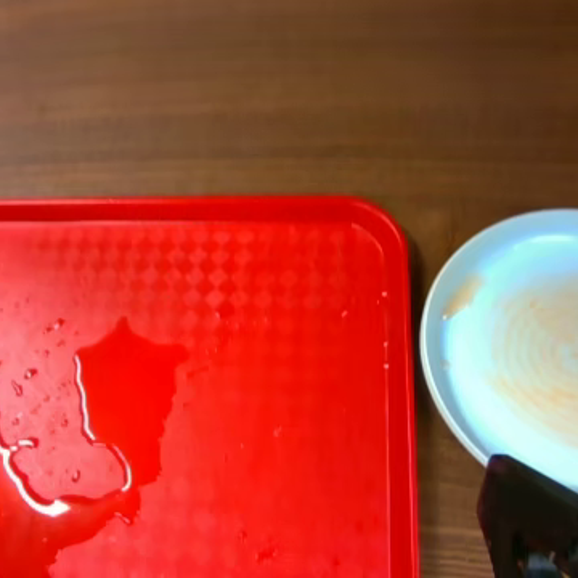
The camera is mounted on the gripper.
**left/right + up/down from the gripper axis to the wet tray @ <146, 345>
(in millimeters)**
62 millimeters to the left / 126 millimeters down

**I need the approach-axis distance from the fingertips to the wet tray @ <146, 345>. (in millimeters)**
256 millimeters

